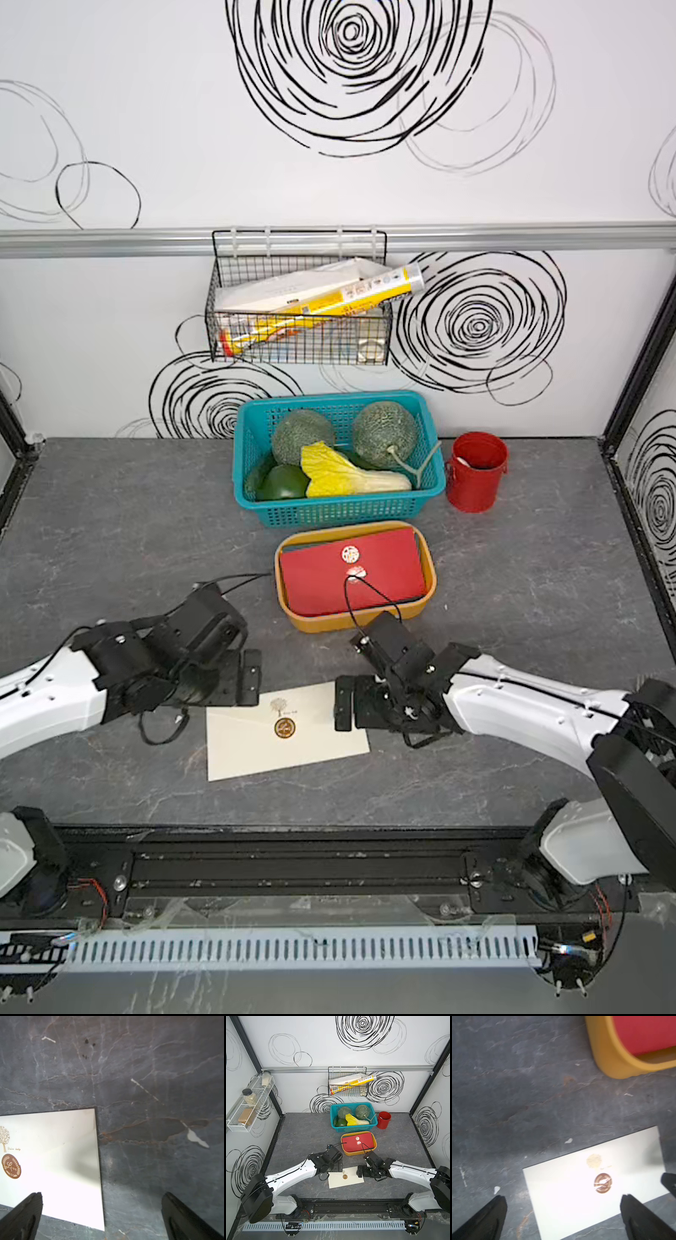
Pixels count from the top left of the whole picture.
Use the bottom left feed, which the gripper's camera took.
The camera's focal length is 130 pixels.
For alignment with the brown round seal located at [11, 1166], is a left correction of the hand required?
Yep
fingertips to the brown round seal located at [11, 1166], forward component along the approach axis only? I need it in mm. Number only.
53
